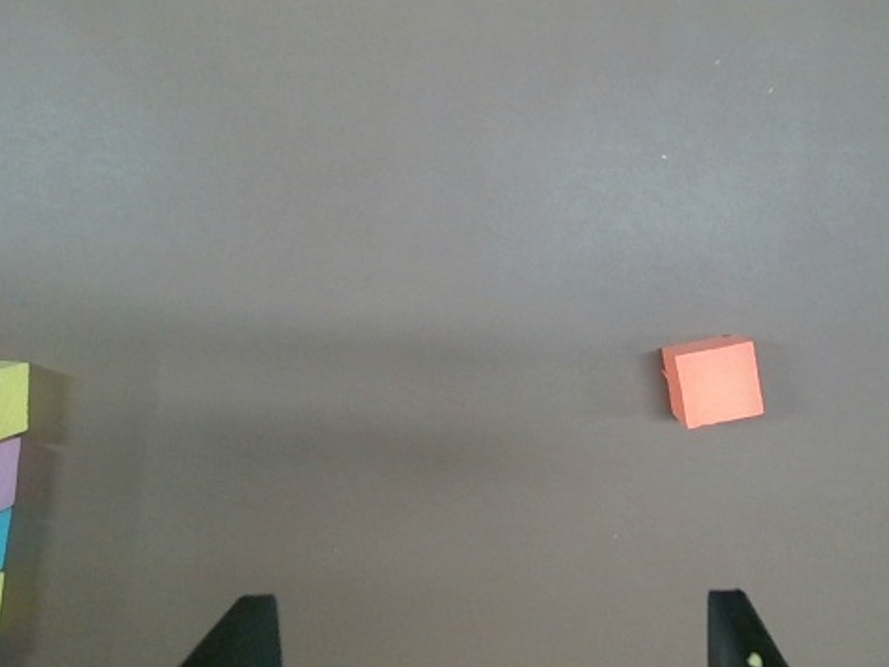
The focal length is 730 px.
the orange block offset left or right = right 145 mm
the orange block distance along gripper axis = 396 mm
